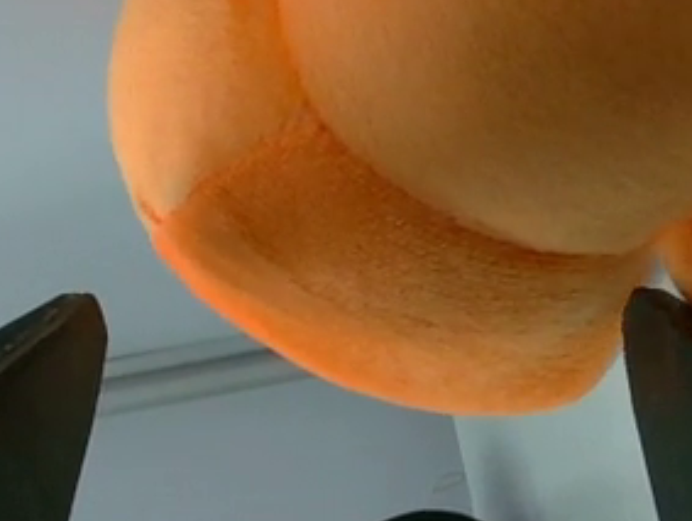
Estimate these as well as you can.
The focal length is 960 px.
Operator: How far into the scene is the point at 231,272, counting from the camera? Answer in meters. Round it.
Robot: Maybe 0.14 m.
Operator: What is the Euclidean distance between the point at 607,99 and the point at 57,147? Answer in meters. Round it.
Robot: It comes to 0.23 m.
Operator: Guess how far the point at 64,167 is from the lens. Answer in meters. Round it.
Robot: About 0.30 m from the camera.
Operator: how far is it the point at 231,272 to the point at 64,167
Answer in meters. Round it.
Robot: I get 0.19 m.
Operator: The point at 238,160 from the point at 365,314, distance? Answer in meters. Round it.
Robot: About 0.03 m apart.
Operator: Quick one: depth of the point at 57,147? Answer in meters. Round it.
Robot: Roughly 0.29 m.
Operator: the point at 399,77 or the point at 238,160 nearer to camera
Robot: The point at 399,77 is in front.
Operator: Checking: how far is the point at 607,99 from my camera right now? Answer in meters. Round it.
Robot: Close to 0.09 m.
